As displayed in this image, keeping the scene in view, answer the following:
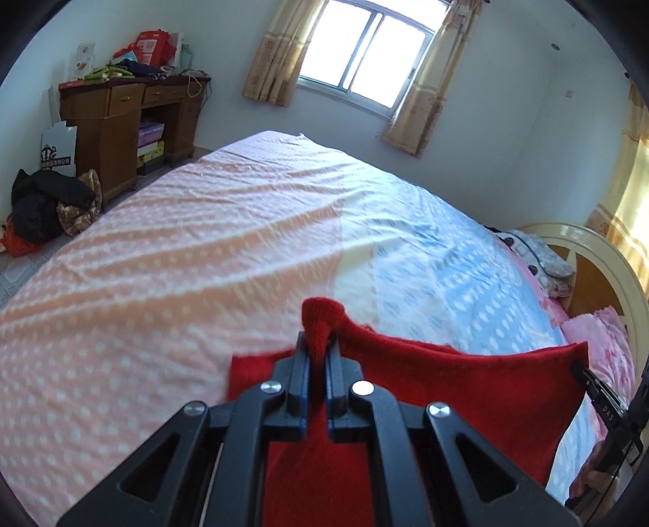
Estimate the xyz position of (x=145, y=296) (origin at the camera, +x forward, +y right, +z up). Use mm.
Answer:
(198, -165, -19)

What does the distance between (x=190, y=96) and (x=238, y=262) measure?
1.940 meters

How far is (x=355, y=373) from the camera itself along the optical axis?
0.282ft

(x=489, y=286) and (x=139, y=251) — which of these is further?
(x=489, y=286)

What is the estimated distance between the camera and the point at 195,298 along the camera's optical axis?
224 mm

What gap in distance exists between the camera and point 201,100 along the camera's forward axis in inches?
59.43

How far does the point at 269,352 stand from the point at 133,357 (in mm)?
131

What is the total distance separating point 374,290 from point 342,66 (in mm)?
2025

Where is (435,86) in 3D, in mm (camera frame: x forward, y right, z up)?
(1319, 908, 1463)

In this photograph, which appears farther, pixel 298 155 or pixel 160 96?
pixel 160 96

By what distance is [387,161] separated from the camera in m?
1.834

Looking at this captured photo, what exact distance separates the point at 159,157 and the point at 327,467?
2069 mm

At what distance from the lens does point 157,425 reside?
13.6 cm

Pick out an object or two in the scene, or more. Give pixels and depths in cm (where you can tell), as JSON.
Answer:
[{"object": "wooden desk", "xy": [118, 118]}, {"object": "red knitted sweater", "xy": [467, 389], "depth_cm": 13.2}]

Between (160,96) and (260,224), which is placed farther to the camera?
(160,96)

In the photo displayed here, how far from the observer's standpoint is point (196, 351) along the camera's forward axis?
0.644 ft

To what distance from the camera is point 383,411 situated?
2.48 inches

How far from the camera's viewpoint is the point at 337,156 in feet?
3.326
